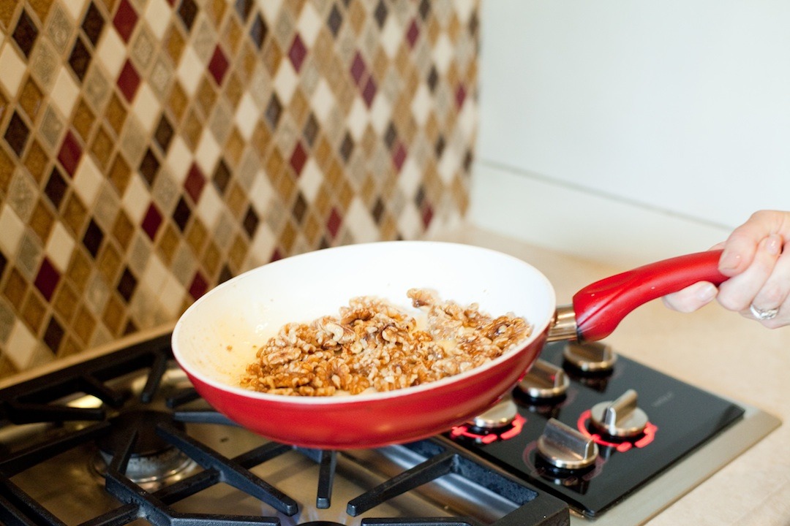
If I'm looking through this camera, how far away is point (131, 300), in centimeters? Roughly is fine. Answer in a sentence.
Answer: The estimated depth of point (131, 300) from the camera is 121 cm.
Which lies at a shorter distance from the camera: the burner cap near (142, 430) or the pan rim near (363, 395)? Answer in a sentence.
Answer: When the burner cap near (142, 430) and the pan rim near (363, 395) are compared by distance to the camera, the closer is the pan rim.
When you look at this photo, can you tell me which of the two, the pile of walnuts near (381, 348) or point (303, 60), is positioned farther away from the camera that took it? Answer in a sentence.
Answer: Between the pile of walnuts near (381, 348) and point (303, 60), the one lying at greater depth is point (303, 60).
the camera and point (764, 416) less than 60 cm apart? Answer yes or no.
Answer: No.
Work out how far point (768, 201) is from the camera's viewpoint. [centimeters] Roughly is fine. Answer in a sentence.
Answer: The z-distance from the camera to point (768, 201) is 124 cm.
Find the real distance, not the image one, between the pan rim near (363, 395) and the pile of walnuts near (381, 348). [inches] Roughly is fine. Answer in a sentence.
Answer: In the real scene, the pan rim near (363, 395) and the pile of walnuts near (381, 348) are separated by 4 in, point to point.
